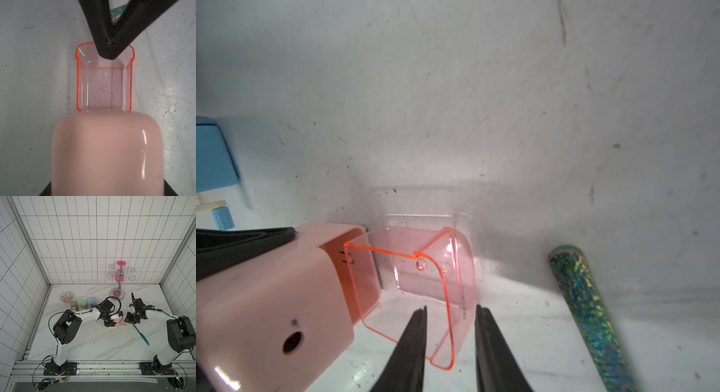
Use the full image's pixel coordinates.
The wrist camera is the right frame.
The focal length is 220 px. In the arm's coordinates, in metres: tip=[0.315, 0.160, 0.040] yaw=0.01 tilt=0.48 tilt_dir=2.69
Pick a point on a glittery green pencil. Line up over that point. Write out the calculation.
Glittery green pencil: pixel (588, 305)
Going straight down, the gripper lands at: (473, 284)
Gap right in the picture ≈ 0.052 m
Gap up in the picture ≈ 0.008 m, ignoring height (the point only appears below the landing spot because of the viewpoint)
Picture right, in the arm's axes = (cos(yaw), sin(yaw)) = (cos(0.01), sin(0.01)) = (1.000, 0.010)
Picture up, in the arm's axes = (-sin(yaw), cos(yaw)) = (-0.010, 1.000)
Move = gap right × picture right + gap up × picture up = 0.052 × (1.000, 0.010) + 0.008 × (-0.010, 1.000) = (0.052, 0.009) m
Goal = tip + move = (0.315, 0.160) + (0.052, 0.009) = (0.367, 0.169) m
Length of the move = √(0.052² + 0.009²) = 0.053 m
Already lined up (within 0.02 m)? 0.053 ≥ 0.02, so no
